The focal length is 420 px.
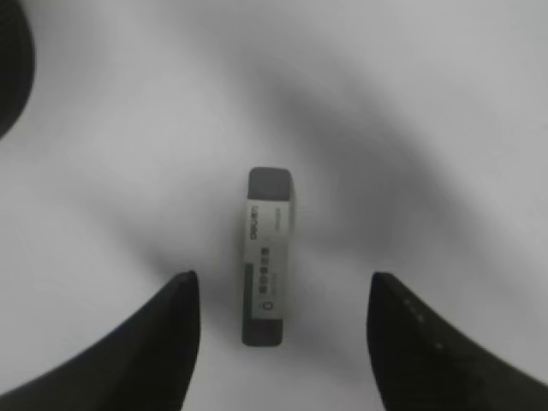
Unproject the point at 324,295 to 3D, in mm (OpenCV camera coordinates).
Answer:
(20, 42, 170)

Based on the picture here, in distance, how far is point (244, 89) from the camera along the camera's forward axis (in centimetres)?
15.8

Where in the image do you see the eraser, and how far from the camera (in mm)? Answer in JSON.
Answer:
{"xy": [268, 258], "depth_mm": 156}

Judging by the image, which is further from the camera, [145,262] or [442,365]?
[145,262]

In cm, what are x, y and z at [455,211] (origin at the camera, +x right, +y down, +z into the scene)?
(7.2, 0.8, 16.8)

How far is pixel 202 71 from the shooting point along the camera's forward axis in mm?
156

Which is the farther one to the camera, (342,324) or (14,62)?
(342,324)

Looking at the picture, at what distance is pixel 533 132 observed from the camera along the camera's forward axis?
16.5cm

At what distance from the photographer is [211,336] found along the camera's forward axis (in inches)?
6.71

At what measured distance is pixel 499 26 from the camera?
0.522 feet

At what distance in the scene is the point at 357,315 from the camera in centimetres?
17.2

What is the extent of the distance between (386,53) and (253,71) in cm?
5.0

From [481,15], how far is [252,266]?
127 mm

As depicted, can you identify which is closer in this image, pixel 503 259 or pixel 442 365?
pixel 442 365

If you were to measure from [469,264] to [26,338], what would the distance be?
17.9 centimetres

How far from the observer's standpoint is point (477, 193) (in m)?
0.168

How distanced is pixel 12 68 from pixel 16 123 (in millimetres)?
23

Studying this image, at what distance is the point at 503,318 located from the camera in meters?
0.176
